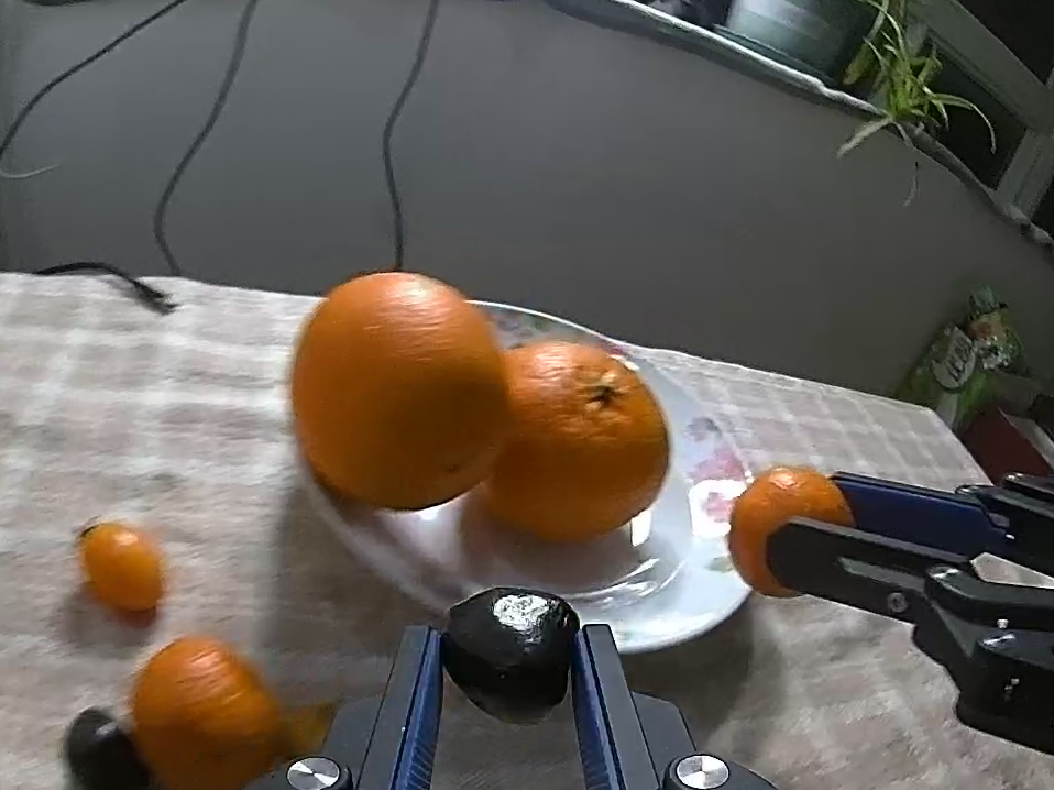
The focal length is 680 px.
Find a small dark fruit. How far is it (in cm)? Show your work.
Pixel: (513, 648)
Opposite edges: (493, 716), (520, 587)
Apparent size = √((520 - 493)² + (716 - 587)²) = 132 px
Actual size ≈ 2.4 cm
Depth = focal length · actual size / apparent size = 680 · 2.4 / 132 = 12.4 cm
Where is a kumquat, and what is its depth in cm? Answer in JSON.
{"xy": [122, 566], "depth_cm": 17.1}
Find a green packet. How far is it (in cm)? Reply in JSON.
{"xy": [973, 357], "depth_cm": 78.7}
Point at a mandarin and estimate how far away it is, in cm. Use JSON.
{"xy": [202, 714], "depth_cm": 13.3}
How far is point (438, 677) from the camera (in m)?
0.113
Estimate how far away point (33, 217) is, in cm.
46.6
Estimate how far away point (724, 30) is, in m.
0.601
